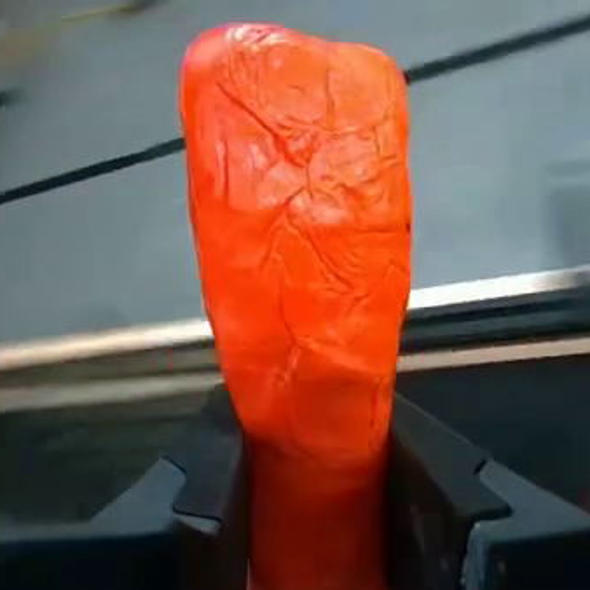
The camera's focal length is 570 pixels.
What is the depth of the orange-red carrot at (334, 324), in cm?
7.8
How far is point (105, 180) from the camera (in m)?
2.131
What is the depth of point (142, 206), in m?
1.955
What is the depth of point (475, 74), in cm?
160.4
